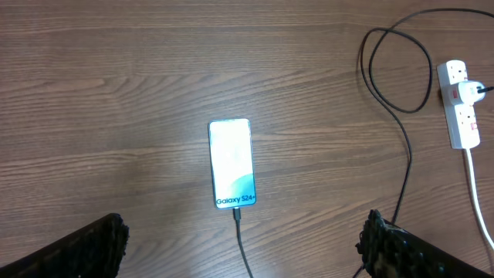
How far from the tips of my gripper is the phone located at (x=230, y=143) (inches)? 14.2 inches.
